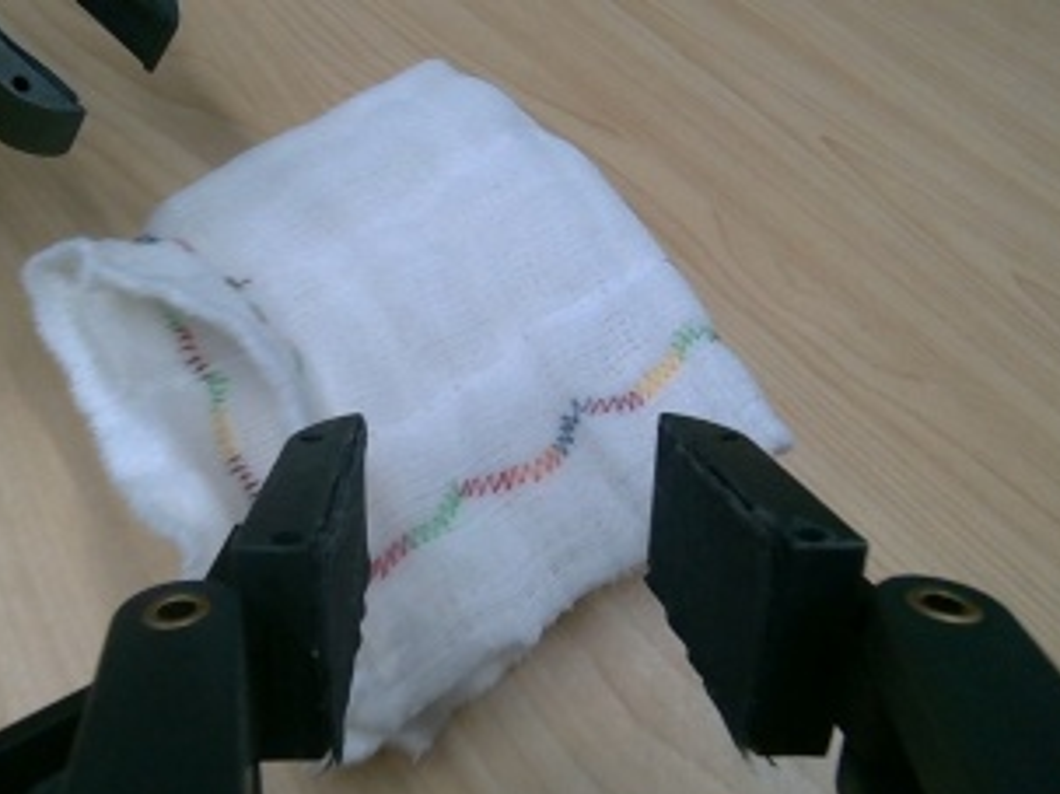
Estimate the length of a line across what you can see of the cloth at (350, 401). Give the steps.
Actual size ≈ 12.6 cm
Opposite edges: (180, 544), (610, 185)
Size in pixels = √((610 - 180)² + (544 - 185)²) = 560 px
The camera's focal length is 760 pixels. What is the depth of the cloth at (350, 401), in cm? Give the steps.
Distance = focal length · actual size / size in pixels = 760 · 12.6 / 560 = 17.1 cm
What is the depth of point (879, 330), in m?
0.216
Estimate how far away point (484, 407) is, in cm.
16.4
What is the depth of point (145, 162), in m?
0.231
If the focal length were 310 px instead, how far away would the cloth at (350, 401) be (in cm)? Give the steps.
Distance = focal length · actual size / size in pixels = 310 · 12.6 / 560 = 7.0 cm
